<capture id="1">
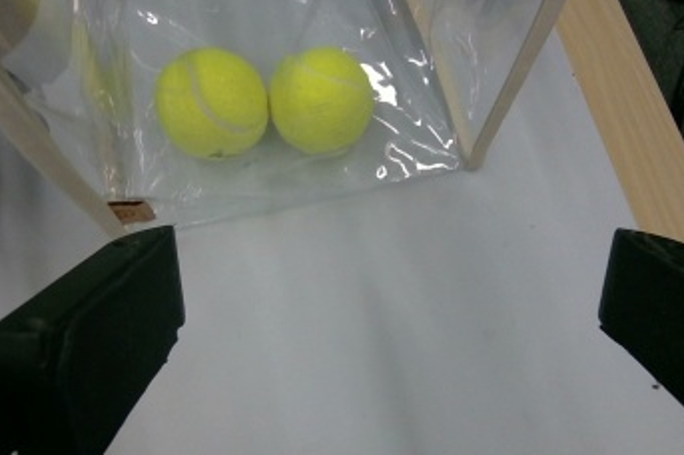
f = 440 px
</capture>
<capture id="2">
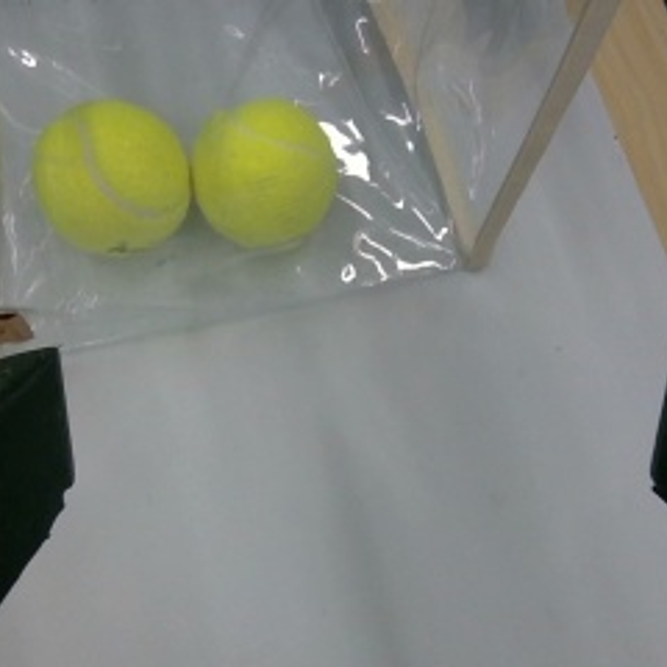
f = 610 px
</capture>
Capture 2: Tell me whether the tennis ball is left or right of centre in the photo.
Left
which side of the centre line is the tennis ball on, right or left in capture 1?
Left
